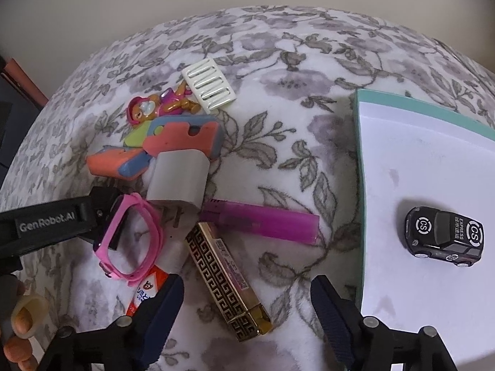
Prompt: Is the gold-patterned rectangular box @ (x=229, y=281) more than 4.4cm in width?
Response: no

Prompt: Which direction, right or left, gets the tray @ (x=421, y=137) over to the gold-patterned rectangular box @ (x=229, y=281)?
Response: left

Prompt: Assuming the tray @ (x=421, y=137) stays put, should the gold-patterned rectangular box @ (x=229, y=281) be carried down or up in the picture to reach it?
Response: up

